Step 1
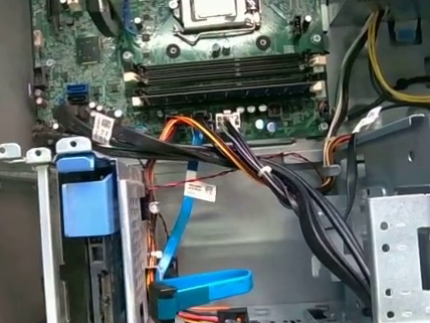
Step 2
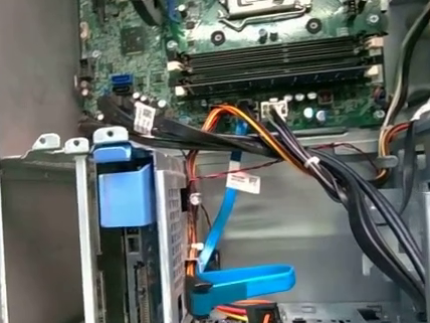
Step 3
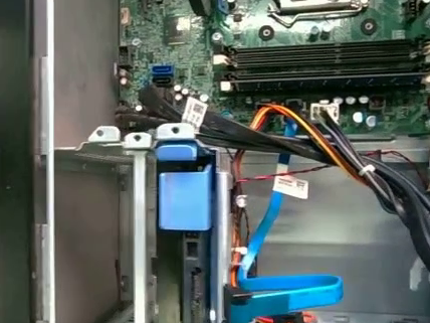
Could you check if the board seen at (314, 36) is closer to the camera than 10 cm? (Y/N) N.
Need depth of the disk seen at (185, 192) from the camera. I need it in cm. Approximately 17.9 cm.
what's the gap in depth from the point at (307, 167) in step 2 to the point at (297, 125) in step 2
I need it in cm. Approximately 5.9 cm.
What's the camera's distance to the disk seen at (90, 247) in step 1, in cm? Approximately 18.9 cm.
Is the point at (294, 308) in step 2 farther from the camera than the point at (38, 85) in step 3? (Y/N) Y.
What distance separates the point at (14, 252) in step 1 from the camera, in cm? Approximately 27.4 cm.
